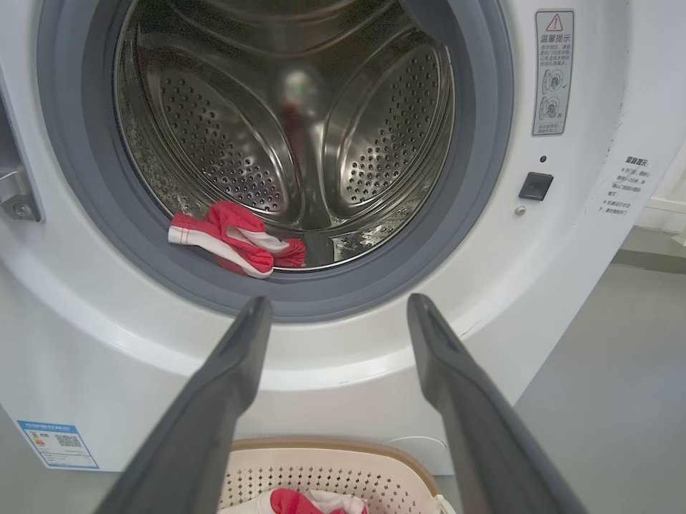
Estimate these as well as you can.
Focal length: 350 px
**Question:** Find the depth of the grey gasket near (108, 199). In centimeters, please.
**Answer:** 25.9cm

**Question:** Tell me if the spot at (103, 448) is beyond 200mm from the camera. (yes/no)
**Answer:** yes

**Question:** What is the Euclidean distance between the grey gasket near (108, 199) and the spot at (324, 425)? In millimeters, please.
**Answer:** 329mm

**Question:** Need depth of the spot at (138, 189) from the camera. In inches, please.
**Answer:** 11.7in

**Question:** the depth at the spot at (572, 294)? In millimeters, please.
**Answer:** 326mm

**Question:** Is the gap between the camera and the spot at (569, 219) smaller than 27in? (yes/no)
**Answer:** yes

